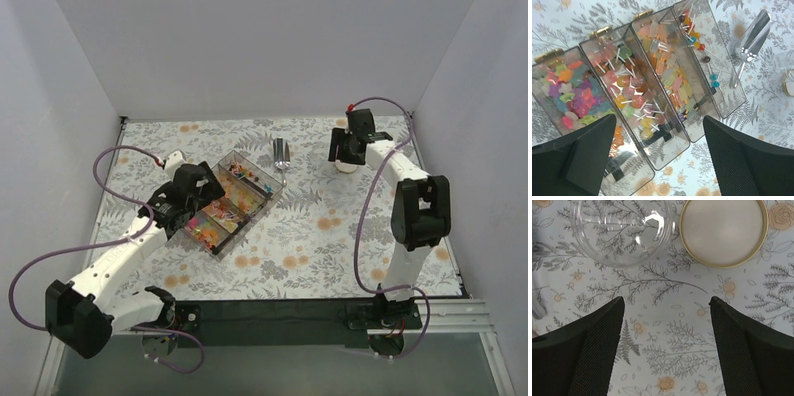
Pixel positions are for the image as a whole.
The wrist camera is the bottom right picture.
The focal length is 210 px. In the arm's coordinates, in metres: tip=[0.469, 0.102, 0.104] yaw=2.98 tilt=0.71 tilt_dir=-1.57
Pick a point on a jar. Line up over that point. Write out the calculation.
Jar: pixel (623, 213)
Spot straight below the gripper: (678, 278)
Offset right in the picture ≈ -0.060 m
Offset up in the picture ≈ 0.070 m
Picture right, in the arm's axes = (cos(yaw), sin(yaw)) = (cos(2.98), sin(2.98)) = (-0.987, 0.161)
Picture up, in the arm's axes = (-sin(yaw), cos(yaw)) = (-0.161, -0.987)
Move = offset right × picture right + offset up × picture up = -0.060 × (-0.987, 0.161) + 0.070 × (-0.161, -0.987) = (0.048, -0.079) m
New position = tip + move = (0.469, 0.102) + (0.048, -0.079) = (0.517, 0.023) m
Length of the move = √(0.048² + (-0.079)²) = 0.092 m
Lined up already (within 0.02 m)? 0.092 ≥ 0.02, so no
